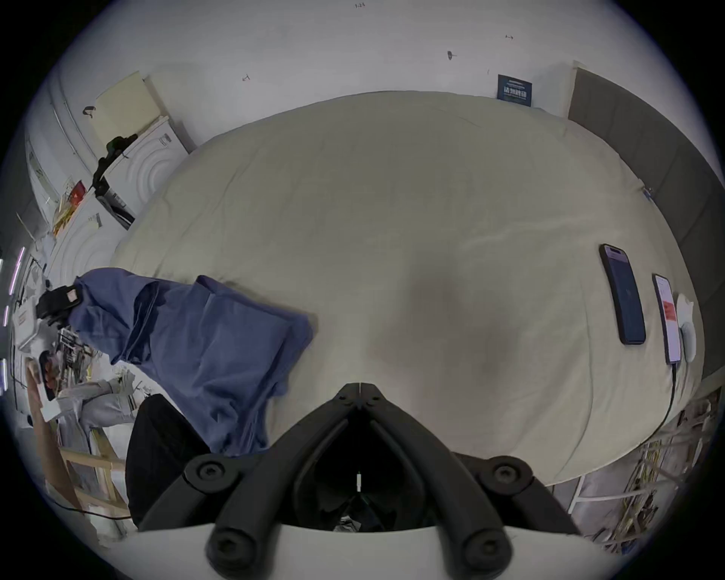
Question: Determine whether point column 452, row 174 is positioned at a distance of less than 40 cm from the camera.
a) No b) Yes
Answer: b

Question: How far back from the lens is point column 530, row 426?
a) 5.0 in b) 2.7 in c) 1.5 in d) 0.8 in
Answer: a

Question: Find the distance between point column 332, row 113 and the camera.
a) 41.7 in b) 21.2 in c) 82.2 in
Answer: b

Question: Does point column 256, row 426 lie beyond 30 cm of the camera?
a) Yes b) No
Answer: b

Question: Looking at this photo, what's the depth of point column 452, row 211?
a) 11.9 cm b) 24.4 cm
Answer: b

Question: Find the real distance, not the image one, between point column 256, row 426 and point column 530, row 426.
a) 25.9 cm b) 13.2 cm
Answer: a

